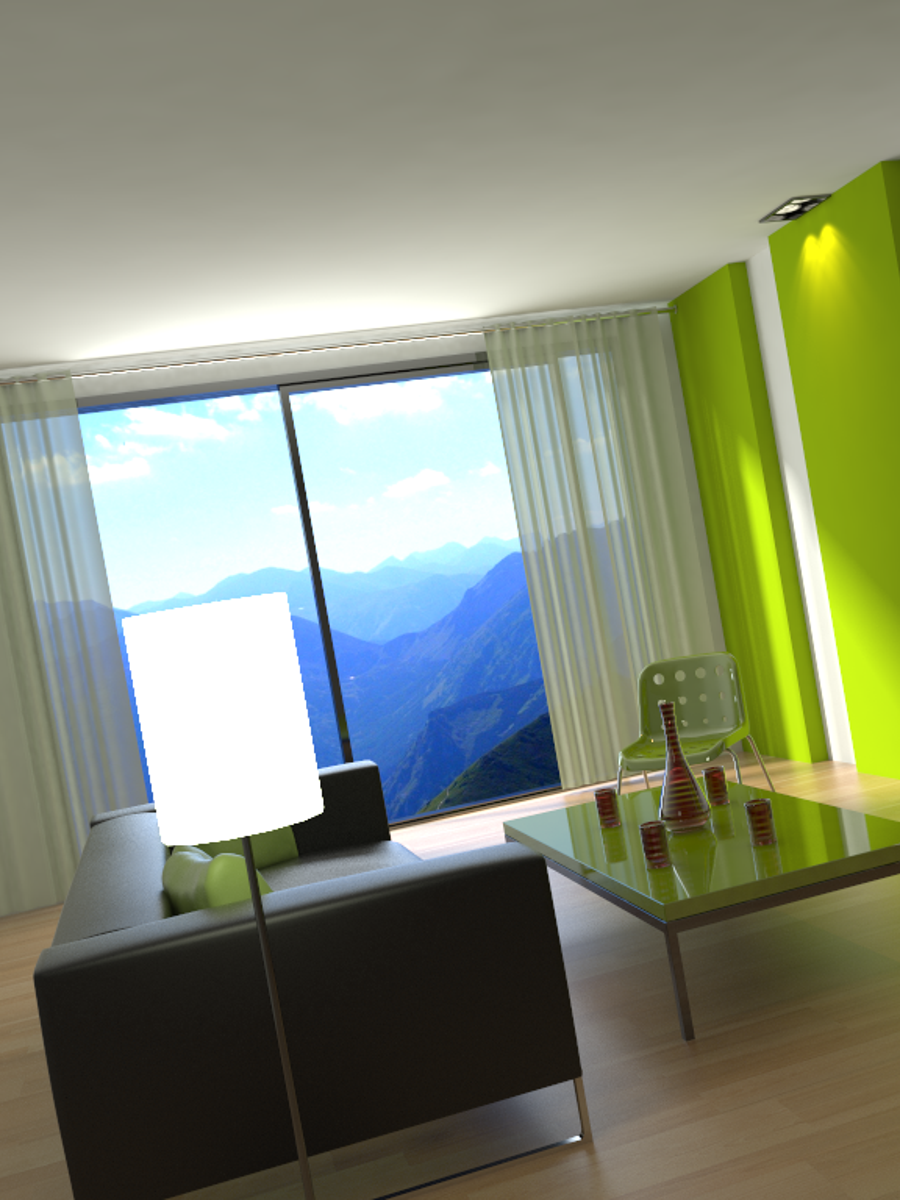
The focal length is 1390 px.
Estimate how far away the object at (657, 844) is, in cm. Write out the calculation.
Edges: (651, 820), (659, 869)
Actual span ≈ 13.9 cm
Apparent span = sqrt((659 - 651)^2 + (869 - 820)^2) = 50 px
Depth = focal length * actual span / apparent span = 1390 * 13.9 / 50 = 386.4 cm
